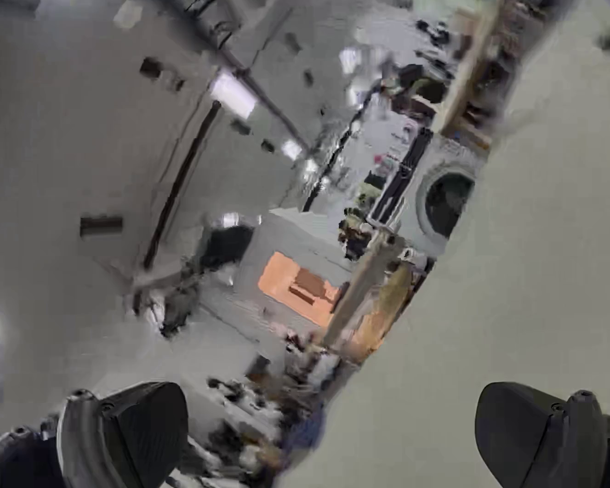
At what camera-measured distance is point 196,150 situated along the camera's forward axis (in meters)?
3.807

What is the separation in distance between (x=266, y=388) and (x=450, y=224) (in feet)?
13.836

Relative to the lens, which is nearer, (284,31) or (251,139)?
(284,31)

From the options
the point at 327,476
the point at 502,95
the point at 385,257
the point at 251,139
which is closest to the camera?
the point at 327,476

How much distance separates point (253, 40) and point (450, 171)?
6.480 meters

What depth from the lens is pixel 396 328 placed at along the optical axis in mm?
829

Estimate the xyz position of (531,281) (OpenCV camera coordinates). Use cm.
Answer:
(35.5, 5.6, 30.7)

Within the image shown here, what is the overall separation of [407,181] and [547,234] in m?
0.955

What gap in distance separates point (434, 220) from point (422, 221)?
0.070 m

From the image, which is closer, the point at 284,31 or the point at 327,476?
the point at 327,476

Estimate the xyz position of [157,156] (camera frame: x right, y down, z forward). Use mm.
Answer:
(-3165, -1878, 4879)

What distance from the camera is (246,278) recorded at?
6.699 metres

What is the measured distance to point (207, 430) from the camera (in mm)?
4123

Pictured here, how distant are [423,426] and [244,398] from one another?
360.7cm

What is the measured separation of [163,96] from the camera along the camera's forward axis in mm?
4184

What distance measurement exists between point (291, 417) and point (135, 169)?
5.280 meters

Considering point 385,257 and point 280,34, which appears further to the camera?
point 280,34

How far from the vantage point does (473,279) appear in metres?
0.505

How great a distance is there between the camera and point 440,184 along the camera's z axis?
1.219m

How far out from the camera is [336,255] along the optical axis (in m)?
6.275

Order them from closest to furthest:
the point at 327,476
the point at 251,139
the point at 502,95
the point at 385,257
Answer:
the point at 327,476, the point at 385,257, the point at 502,95, the point at 251,139

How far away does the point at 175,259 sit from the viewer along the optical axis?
19.587 feet

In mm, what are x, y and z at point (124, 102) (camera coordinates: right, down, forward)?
(-3247, -2528, 3532)
